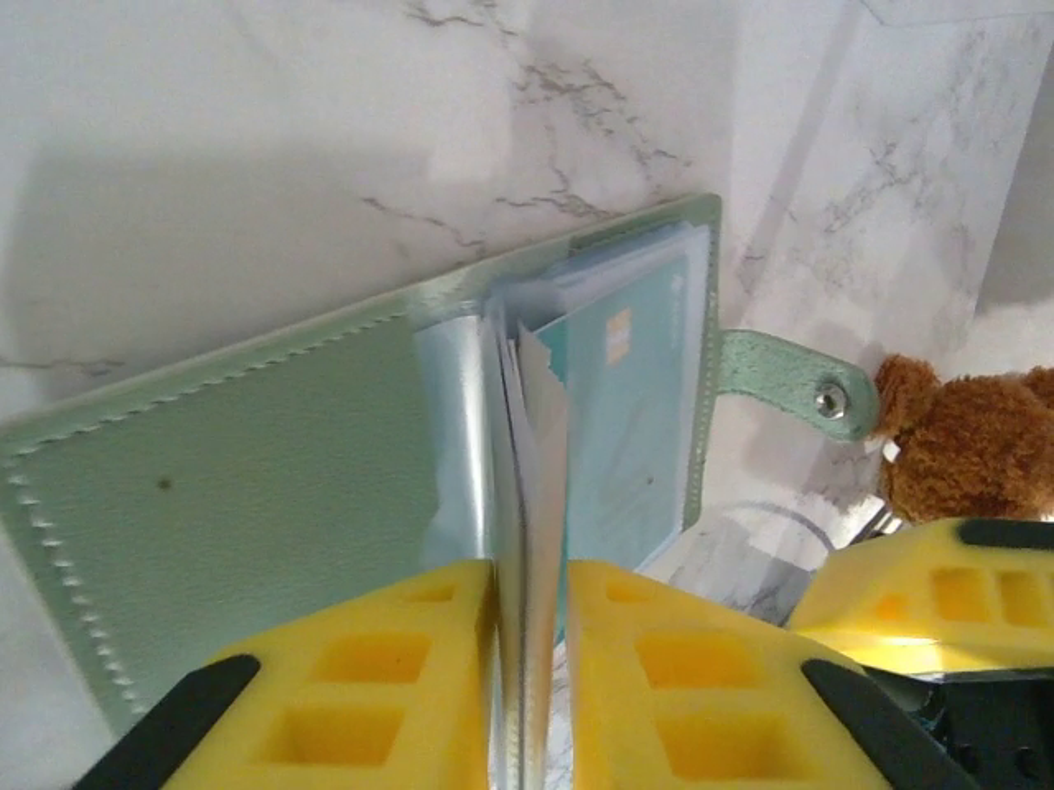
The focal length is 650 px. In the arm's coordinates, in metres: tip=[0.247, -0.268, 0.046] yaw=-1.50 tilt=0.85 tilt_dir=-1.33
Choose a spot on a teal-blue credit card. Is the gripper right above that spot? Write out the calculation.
Teal-blue credit card: pixel (618, 413)
Going straight down, the gripper lands at: (531, 593)
Error right in the picture ≈ 0.053 m
Error up in the picture ≈ 0.004 m
Picture right, in the arm's axes = (cos(yaw), sin(yaw)) = (cos(-1.50), sin(-1.50)) = (0.071, -0.997)
Picture up, in the arm's axes = (-sin(yaw), cos(yaw)) = (0.997, 0.071)
Move = error right × picture right + error up × picture up = 0.053 × (0.071, -0.997) + 0.004 × (0.997, 0.071) = (0.008, -0.053) m
New position = tip + move = (0.247, -0.268) + (0.008, -0.053) = (0.255, -0.321) m
Length of the move = √(0.008² + (-0.053)²) = 0.054 m
Lined up (within 0.02 m)? 0.054 ≥ 0.02, so no
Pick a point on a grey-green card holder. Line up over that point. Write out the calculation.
Grey-green card holder: pixel (282, 463)
Going straight down, the gripper lands at: (531, 593)
Error right in the picture ≈ -0.018 m
Error up in the picture ≈ 0.015 m
Picture right, in the arm's axes = (cos(yaw), sin(yaw)) = (cos(-1.50), sin(-1.50)) = (0.071, -0.997)
Picture up, in the arm's axes = (-sin(yaw), cos(yaw)) = (0.997, 0.071)
Move = error right × picture right + error up × picture up = -0.018 × (0.071, -0.997) + 0.015 × (0.997, 0.071) = (0.014, 0.019) m
New position = tip + move = (0.247, -0.268) + (0.014, 0.019) = (0.261, -0.249) m
Length of the move = √(0.014² + 0.019²) = 0.024 m
Lined up before the move (within 0.02 m)? 0.024 ≥ 0.02, so no
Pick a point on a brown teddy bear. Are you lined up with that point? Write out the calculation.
Brown teddy bear: pixel (972, 435)
Going straight down, the gripper lands at: (531, 593)
Error right in the picture ≈ 0.362 m
Error up in the picture ≈ -0.099 m (as if seen from straight overhead; perspective puts the point's pixel above the landing spot)
Picture right, in the arm's axes = (cos(yaw), sin(yaw)) = (cos(-1.50), sin(-1.50)) = (0.071, -0.997)
Picture up, in the arm's axes = (-sin(yaw), cos(yaw)) = (0.997, 0.071)
Move = error right × picture right + error up × picture up = 0.362 × (0.071, -0.997) + (-0.099) × (0.997, 0.071) = (-0.073, -0.368) m
New position = tip + move = (0.247, -0.268) + (-0.073, -0.368) = (0.174, -0.636) m
Length of the move = √((-0.073)² + (-0.368)²) = 0.375 m
Lined up (within 0.02 m)? 0.375 ≥ 0.02, so no
